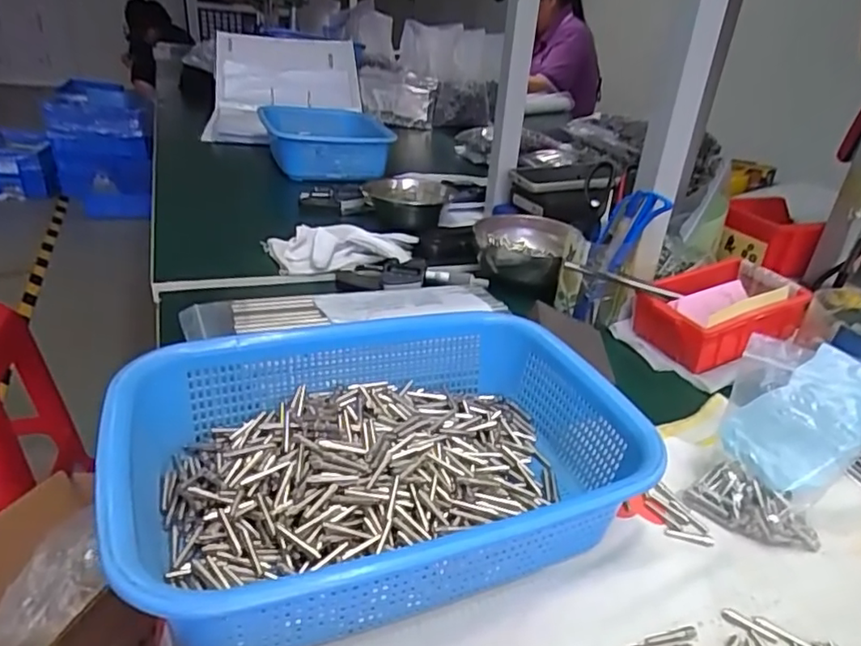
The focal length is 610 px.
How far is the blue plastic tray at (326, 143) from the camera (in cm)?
111.8
